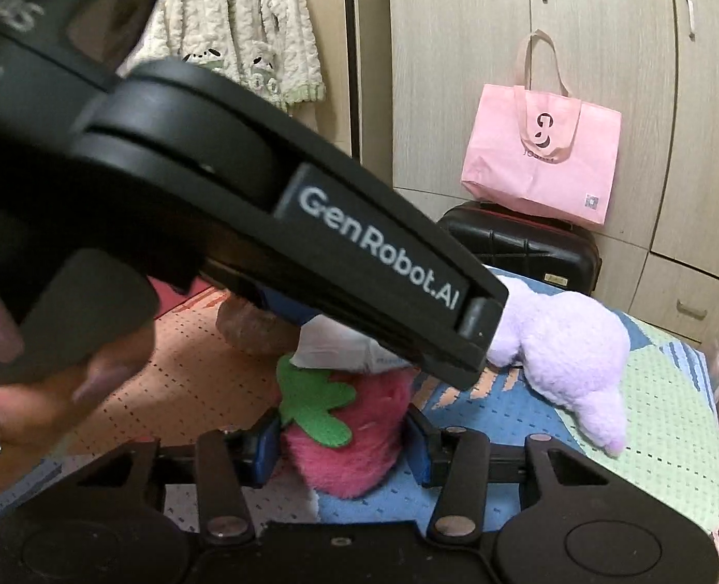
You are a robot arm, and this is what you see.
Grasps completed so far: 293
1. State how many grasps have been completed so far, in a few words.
293 grasps
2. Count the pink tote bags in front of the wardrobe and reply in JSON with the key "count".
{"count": 1}
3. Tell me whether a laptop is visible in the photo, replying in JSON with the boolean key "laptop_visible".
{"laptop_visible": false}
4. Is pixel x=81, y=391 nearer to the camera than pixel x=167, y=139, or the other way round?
Pixel x=167, y=139
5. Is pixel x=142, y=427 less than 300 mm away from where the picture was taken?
Yes
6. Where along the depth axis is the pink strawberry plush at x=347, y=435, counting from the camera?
Approx. 124 mm
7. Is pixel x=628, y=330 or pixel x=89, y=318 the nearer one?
Pixel x=89, y=318
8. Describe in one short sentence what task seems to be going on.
A gripper is being used to pick up a soft toy from a bed.
